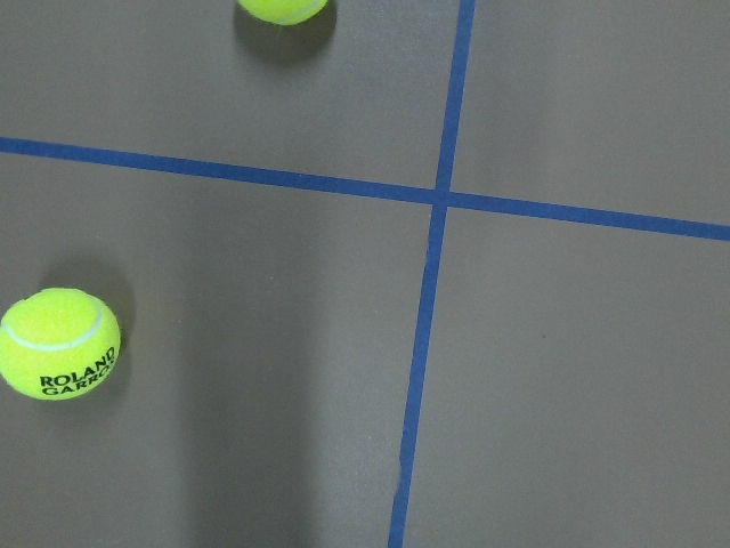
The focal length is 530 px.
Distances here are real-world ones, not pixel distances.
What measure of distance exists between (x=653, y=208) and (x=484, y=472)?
0.703ft

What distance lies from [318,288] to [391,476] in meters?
0.141

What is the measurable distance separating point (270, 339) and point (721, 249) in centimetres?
31.4

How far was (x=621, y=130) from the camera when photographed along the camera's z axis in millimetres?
353

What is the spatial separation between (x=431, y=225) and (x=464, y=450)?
158 mm

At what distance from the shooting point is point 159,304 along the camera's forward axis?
0.361m

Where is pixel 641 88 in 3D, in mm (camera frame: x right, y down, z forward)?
(185, -123, 352)

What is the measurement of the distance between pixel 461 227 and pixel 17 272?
12.01 inches

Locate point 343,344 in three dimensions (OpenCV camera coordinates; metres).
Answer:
(-0.015, 0.050, 0.362)

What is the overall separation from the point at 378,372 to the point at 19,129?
29.4 cm

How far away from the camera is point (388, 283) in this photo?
36.0 centimetres

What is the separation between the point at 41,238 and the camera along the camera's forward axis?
359 millimetres

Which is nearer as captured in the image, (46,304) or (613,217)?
(46,304)

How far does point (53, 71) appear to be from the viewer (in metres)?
0.353

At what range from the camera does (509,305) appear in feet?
1.181

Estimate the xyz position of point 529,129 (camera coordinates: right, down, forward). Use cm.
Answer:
(11.1, -9.6, 35.3)

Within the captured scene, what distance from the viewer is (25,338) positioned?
0.297m

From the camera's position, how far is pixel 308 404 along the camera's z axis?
36.4 centimetres

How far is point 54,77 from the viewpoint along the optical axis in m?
0.353
